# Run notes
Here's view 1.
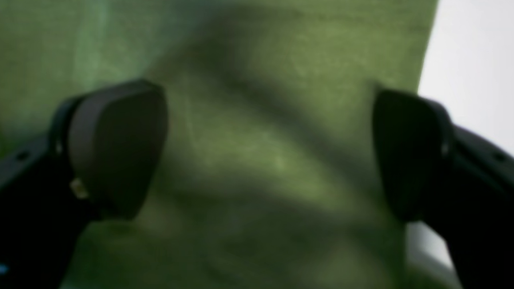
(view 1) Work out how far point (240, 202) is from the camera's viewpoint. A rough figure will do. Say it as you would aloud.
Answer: Four inches
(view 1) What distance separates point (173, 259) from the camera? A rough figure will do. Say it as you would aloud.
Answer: Four inches
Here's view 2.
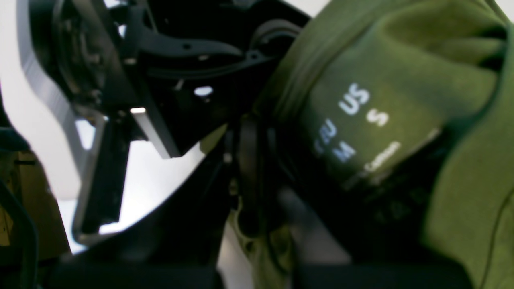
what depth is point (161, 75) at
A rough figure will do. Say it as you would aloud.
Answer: Three inches
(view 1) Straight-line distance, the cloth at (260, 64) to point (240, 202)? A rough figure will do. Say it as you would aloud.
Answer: Two inches
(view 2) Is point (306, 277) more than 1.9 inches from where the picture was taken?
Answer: No
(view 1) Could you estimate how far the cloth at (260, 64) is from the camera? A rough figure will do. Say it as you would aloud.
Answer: Four inches
